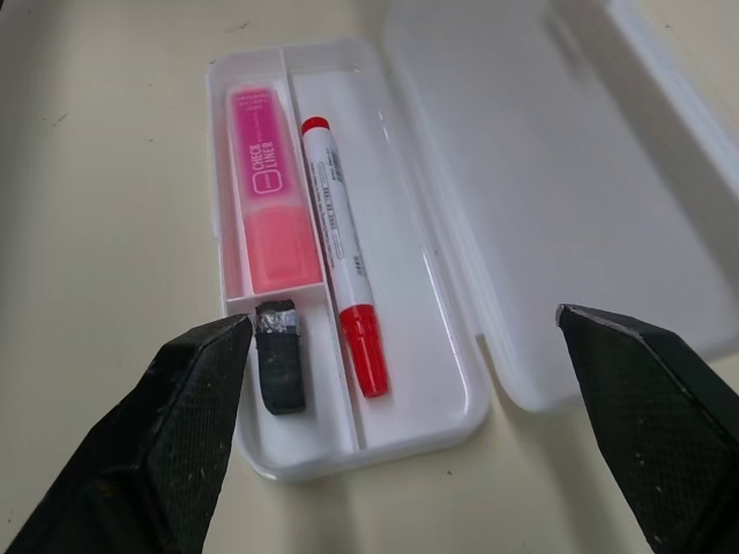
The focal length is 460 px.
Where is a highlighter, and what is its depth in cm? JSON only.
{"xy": [281, 245], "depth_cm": 17.8}
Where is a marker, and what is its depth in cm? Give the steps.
Pixel: (352, 293)
Endpoints: (328, 261), (360, 253)
Size in pixels = √((360 − 328)² + (261 − 253)²) = 33 px
Actual size ≈ 1.3 cm
Distance = focal length × actual size / size in pixels = 460 × 1.3 / 33 = 18.1 cm
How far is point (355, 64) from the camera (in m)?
0.245
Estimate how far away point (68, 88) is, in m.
0.229
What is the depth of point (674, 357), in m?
0.070
